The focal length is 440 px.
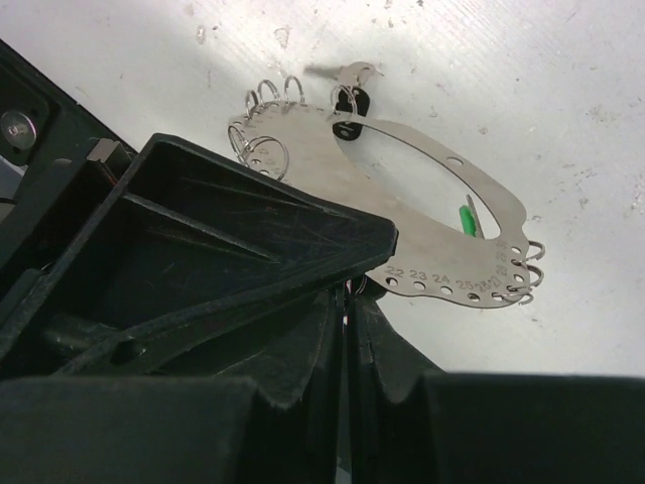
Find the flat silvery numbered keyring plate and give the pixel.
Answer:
[413, 202]

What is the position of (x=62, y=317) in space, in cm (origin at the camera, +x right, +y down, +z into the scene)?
(-6.3, 1.8, 11.1)

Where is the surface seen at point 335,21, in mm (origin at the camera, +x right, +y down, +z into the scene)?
(9, -148, 292)

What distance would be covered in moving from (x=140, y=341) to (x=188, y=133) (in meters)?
0.266

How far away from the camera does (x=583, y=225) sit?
311 mm

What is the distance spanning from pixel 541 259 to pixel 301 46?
23.8cm

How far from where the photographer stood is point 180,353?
12.0cm

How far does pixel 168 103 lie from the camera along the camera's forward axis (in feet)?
1.111

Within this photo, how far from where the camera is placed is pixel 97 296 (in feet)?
0.394

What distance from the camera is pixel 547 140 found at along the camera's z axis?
11.55 inches

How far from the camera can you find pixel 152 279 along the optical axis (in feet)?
0.416

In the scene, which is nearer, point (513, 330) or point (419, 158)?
point (419, 158)

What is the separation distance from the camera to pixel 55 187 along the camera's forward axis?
12.9 cm

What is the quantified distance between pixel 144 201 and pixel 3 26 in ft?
1.057

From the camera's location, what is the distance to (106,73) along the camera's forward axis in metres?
0.339

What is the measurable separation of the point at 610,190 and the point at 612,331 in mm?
123

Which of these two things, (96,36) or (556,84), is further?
(96,36)

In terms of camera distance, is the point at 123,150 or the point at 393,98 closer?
the point at 123,150
